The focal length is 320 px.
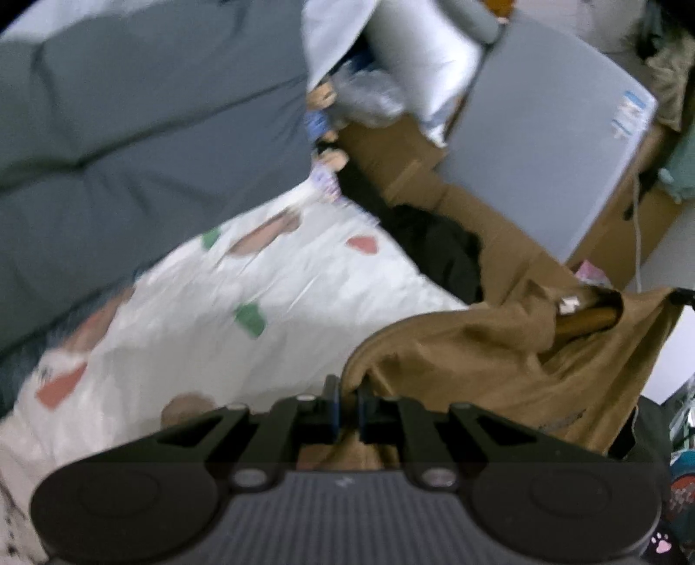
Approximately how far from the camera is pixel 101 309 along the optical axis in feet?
1.307

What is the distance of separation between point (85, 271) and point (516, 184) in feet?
2.997

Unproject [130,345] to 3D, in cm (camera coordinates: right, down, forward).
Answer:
(-30.8, 5.6, 38.3)

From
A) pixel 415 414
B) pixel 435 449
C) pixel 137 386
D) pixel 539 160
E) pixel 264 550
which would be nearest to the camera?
pixel 264 550

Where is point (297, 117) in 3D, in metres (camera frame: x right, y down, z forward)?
(-0.095, -0.374, 0.554)

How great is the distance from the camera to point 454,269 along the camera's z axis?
733 millimetres

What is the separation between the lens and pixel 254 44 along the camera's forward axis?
38.6 centimetres

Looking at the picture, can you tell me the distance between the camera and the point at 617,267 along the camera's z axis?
807mm

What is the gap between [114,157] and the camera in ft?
0.999

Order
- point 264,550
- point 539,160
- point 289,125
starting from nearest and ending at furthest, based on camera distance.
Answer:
point 264,550 < point 289,125 < point 539,160

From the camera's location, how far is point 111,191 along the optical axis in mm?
325

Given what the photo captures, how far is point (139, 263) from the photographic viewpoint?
0.436 metres

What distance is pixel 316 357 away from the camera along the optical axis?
0.478m

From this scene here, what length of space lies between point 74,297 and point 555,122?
3.365 ft

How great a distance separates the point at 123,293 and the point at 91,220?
0.156 meters

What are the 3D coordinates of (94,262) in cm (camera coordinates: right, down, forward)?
(-34.5, -6.0, 33.9)

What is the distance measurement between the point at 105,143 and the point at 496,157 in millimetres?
824

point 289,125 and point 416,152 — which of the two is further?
point 416,152

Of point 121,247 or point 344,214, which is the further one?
point 344,214

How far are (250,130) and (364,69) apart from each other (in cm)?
53.2

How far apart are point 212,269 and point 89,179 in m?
0.276

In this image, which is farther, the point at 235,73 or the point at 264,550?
the point at 235,73

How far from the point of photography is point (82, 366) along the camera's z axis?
1.060ft
